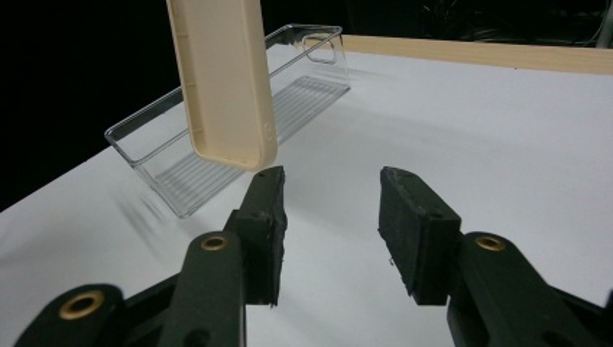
**The phone case seen at (x=226, y=80) is less than 12 in from camera, true? True or false? Don't guess: give "skip" if it isn't shown.**
True.

**Which is farther out, the surface at (x=302, y=168) or the surface at (x=597, y=249)?**
The surface at (x=302, y=168).

**How far off is the tray seen at (x=302, y=101) from whoever took this picture in inches? Don't guess: give "skip" if it isn't shown.**
15.3 in.

